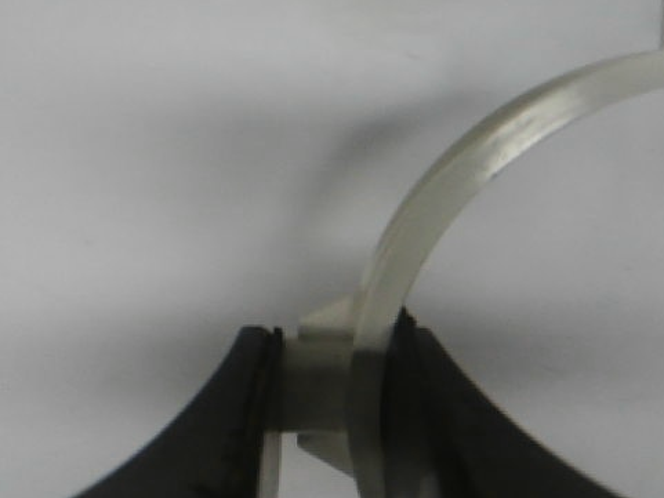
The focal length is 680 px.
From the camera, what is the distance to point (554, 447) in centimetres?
22.5

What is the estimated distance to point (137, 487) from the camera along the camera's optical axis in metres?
0.072

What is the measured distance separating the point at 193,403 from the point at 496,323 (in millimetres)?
143

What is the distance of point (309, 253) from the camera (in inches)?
8.29

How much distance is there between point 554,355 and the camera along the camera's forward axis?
222mm

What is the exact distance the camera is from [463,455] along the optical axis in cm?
7.9

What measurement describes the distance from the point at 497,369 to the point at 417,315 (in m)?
0.032

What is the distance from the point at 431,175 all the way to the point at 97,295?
126mm

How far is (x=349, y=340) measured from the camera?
0.408ft

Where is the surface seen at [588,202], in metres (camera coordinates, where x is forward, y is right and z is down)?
(0.219, 0.083, -0.015)

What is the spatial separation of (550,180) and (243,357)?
0.461 feet

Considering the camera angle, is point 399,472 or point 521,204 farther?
point 521,204

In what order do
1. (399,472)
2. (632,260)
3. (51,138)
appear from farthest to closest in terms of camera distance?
(632,260), (51,138), (399,472)

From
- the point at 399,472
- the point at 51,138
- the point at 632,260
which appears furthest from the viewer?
the point at 632,260

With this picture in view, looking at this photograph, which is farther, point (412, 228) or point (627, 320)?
point (627, 320)

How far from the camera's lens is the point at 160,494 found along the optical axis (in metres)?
0.071

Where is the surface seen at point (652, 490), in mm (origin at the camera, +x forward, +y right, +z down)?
(229, 105, 79)

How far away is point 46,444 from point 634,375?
18.6cm

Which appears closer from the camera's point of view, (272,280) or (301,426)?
(301,426)

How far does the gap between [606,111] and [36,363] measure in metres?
0.193

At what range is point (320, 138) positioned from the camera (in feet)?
0.681

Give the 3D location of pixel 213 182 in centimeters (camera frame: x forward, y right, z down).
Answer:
(20.5, -3.6, -2.0)

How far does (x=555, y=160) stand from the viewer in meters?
0.217
